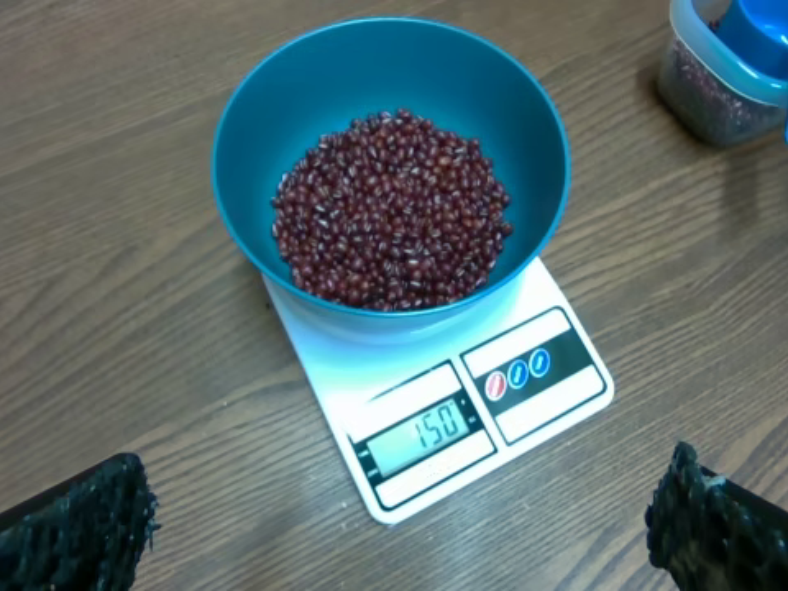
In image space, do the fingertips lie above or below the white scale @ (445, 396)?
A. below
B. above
A. below

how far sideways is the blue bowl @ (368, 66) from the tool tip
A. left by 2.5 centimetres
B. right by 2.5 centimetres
A. left by 2.5 centimetres

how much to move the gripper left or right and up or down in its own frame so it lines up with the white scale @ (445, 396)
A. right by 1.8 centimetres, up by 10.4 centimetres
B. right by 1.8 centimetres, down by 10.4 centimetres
B. right by 1.8 centimetres, down by 10.4 centimetres

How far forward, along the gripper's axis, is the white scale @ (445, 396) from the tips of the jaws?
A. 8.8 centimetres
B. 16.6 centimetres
B. 16.6 centimetres

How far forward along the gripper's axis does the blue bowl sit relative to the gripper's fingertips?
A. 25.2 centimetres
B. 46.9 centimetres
A. 25.2 centimetres

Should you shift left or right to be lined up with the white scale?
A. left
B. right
B. right

